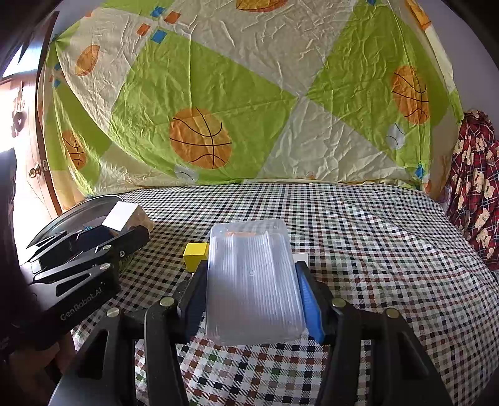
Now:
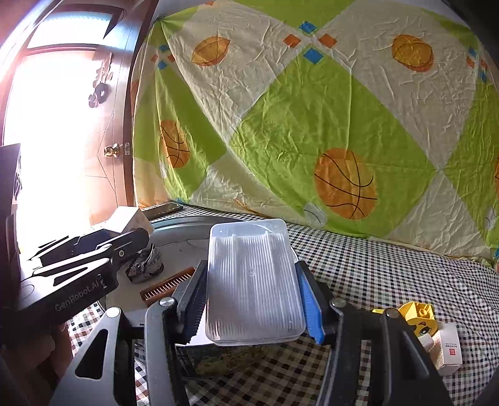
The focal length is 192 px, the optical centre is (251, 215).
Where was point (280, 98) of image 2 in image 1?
[134, 84]
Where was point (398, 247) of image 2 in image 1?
[275, 183]
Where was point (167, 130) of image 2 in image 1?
[67, 139]
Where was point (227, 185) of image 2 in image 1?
[116, 170]
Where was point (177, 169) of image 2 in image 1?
[80, 170]
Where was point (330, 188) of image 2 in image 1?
[185, 146]
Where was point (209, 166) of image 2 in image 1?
[100, 159]
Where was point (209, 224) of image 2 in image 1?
[92, 206]
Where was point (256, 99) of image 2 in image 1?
[119, 91]
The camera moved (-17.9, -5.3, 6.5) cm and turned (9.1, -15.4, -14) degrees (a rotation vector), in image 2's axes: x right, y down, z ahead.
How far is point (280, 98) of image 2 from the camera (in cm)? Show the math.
In image 1: (134, 84)
Lens distortion: too large to triangulate
Estimated depth ≈ 38.2 cm
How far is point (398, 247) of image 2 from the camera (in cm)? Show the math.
In image 1: (275, 183)
Lens distortion: too large to triangulate
Estimated depth ≈ 37.1 cm
